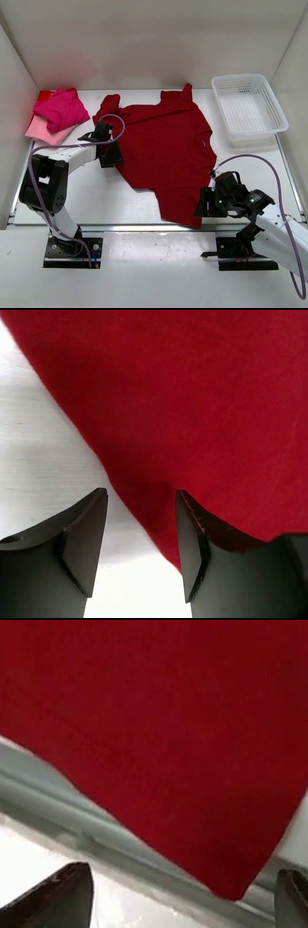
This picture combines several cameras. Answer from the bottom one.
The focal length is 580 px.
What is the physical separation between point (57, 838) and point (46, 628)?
0.287 ft

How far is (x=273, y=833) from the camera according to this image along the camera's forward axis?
0.580 feet

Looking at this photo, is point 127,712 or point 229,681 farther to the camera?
point 127,712

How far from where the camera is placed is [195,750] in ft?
0.582

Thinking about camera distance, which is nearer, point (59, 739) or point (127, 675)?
point (127, 675)

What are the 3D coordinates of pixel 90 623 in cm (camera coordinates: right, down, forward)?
(-1.9, -4.5, 18.0)

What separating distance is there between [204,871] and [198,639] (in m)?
0.078

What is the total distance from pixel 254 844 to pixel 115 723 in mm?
59

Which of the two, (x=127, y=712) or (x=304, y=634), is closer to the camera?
(x=304, y=634)

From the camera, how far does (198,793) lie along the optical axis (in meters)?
0.185

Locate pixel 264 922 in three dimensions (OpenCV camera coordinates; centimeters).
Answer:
(3.8, 5.2, 19.5)

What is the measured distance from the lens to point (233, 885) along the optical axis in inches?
7.55

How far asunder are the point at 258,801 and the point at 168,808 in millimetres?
34

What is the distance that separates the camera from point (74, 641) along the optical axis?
186 millimetres

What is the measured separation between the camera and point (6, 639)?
0.663 ft

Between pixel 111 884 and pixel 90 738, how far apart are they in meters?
0.060

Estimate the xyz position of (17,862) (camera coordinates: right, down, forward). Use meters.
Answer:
(-0.058, 0.038, 0.250)

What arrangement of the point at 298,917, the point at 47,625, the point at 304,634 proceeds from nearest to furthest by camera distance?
the point at 298,917 → the point at 304,634 → the point at 47,625

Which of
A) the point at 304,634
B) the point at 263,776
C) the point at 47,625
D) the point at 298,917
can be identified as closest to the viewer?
the point at 298,917

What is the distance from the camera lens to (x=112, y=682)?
185 millimetres

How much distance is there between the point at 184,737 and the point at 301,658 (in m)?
0.045

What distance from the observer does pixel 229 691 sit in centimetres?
16.2

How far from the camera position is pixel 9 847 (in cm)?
24.8
